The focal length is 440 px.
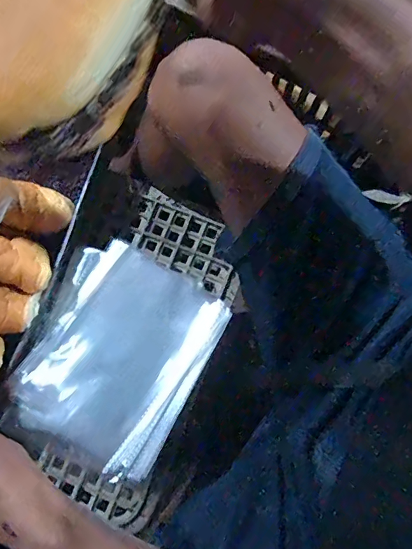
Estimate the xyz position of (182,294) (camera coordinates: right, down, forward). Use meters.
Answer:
(-0.028, 0.022, 0.496)

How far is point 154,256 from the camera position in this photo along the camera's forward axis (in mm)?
556

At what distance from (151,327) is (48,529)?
28.0 cm

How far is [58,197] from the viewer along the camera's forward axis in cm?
47.2

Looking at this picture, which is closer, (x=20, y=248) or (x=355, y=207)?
(x=355, y=207)

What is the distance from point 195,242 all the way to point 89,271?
5.60 inches

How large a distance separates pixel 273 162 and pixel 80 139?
21.0cm

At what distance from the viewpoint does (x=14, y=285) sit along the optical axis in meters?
0.436

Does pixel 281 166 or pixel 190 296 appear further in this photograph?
pixel 190 296

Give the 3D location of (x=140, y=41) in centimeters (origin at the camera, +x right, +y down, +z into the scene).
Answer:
(-3.2, -11.3, 21.1)

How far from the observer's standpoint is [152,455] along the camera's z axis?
1.475 feet

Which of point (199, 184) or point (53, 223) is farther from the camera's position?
point (199, 184)

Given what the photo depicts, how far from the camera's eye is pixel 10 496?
8.98 inches

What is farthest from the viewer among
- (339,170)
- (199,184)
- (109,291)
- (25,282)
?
(199,184)

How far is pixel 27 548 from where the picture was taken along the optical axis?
0.226 metres

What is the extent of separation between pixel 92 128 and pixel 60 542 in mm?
222

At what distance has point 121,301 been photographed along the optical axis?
496 millimetres

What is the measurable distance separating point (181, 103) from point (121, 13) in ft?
0.584

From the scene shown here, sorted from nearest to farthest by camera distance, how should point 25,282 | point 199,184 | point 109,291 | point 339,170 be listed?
point 339,170 < point 25,282 < point 109,291 < point 199,184

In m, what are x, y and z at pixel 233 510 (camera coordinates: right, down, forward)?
(0.024, 0.212, 0.391)

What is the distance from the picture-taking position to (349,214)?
1.217 feet

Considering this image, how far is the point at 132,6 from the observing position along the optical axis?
0.199m

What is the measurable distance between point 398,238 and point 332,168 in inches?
2.98
